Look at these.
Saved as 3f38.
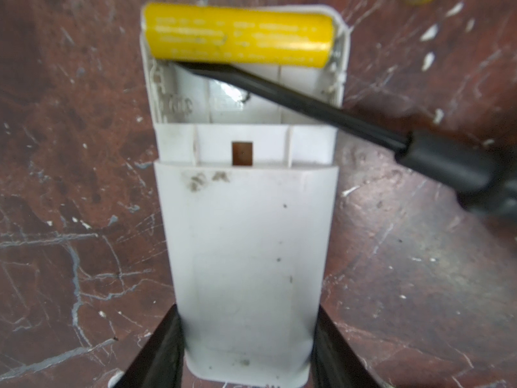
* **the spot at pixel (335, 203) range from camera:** 0.079 m
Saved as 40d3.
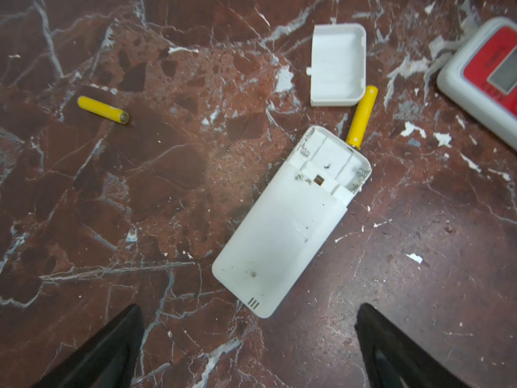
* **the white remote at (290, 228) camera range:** 0.154 m
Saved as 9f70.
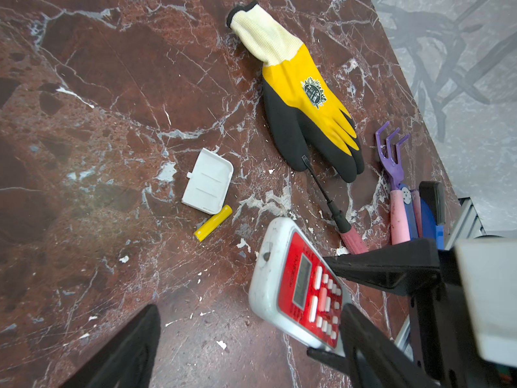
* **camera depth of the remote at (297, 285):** 0.127 m
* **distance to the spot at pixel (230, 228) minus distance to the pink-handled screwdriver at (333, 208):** -0.062 m
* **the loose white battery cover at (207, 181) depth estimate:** 0.219 m
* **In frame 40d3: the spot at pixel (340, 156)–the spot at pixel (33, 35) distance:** 0.300 m
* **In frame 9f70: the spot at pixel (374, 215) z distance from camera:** 0.355 m
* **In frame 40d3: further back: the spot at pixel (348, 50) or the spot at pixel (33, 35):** the spot at pixel (33, 35)
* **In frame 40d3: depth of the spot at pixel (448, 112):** 0.165 m
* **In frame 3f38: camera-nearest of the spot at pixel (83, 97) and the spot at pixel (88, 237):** the spot at pixel (83, 97)
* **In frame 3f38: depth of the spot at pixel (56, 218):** 0.100 m
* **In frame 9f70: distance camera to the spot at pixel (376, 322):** 0.312 m
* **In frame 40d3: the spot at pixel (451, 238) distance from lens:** 0.159 m
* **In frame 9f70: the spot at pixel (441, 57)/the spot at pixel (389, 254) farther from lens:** the spot at pixel (441, 57)
